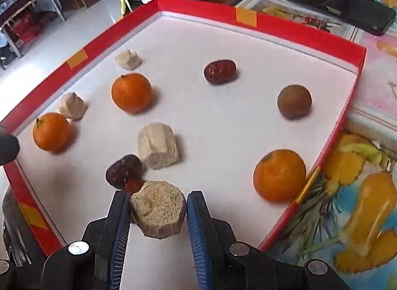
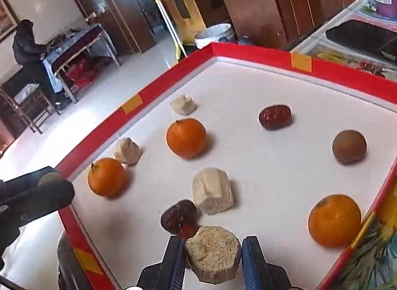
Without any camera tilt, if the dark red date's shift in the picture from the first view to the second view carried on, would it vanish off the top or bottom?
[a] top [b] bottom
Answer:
b
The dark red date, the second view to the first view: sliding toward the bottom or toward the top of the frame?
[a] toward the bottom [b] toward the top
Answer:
b
